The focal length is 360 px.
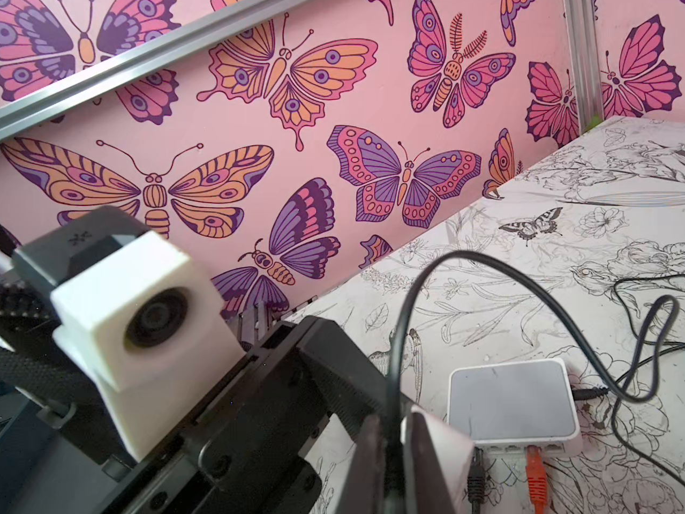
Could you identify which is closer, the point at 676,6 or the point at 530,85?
the point at 676,6

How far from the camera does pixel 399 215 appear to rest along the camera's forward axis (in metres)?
0.667

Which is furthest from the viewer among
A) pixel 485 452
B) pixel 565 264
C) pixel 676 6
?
pixel 676 6

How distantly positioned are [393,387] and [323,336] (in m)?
0.079

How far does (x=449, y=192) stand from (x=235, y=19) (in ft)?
1.420

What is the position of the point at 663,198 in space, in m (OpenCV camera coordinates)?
(0.403, -0.069, 0.400)

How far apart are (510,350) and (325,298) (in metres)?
0.307

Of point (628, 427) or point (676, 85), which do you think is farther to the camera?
point (676, 85)

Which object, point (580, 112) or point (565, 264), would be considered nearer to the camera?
point (565, 264)

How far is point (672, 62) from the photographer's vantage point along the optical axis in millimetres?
481

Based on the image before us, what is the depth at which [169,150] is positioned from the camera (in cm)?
55.3

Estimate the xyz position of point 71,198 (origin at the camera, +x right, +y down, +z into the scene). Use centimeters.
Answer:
(-37.0, -8.0, 55.6)

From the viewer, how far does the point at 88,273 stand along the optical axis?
0.112m

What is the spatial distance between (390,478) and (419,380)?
0.316m

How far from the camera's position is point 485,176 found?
0.676 m

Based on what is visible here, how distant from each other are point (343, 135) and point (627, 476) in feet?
1.709

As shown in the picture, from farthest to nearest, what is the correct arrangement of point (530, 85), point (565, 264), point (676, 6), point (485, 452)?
1. point (530, 85)
2. point (676, 6)
3. point (565, 264)
4. point (485, 452)

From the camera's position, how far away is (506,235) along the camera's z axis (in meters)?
0.492

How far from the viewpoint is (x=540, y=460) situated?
0.866ft

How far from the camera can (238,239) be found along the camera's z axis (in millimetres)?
623

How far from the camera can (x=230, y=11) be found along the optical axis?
0.478 m

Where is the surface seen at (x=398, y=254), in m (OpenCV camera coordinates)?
(0.095, -0.006, 0.590)

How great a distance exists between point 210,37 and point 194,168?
174 mm
